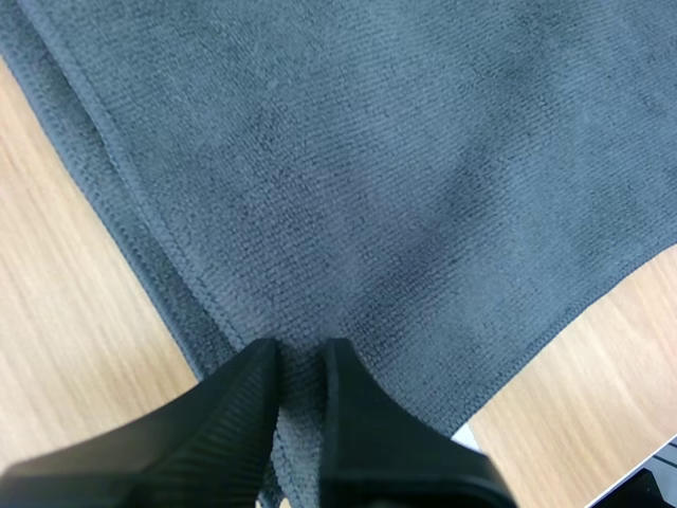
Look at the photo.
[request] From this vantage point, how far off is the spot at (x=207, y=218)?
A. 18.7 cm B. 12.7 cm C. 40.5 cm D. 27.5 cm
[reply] B
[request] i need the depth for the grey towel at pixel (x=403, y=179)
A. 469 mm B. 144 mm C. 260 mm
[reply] B
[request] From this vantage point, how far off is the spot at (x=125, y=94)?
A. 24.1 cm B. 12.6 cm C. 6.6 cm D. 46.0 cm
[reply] B
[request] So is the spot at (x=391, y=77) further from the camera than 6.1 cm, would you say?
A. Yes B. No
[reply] A
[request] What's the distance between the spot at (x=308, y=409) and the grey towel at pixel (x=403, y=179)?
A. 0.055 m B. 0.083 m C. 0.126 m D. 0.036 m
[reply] B
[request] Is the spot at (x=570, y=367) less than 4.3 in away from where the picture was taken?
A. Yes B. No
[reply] B
